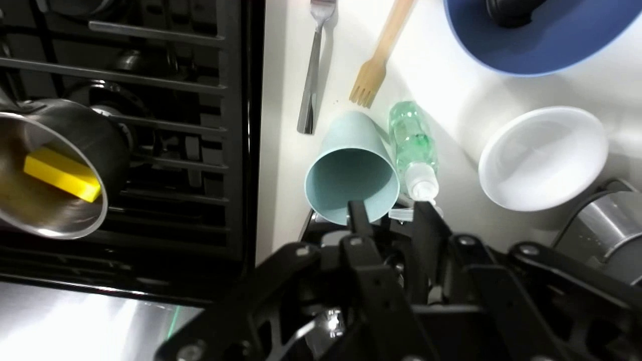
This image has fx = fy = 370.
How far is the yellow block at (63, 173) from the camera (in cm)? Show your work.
Actual size ≈ 3.7 cm
Endpoints: (57, 188), (70, 159)
Apparent size = √((70 - 57)² + (188 - 159)²) = 32 px
Distance = focal length × actual size / apparent size = 370 × 3.7 / 32 = 42.8 cm
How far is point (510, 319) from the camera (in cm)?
8.2
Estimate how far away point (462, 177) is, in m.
0.48
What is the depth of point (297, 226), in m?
0.55
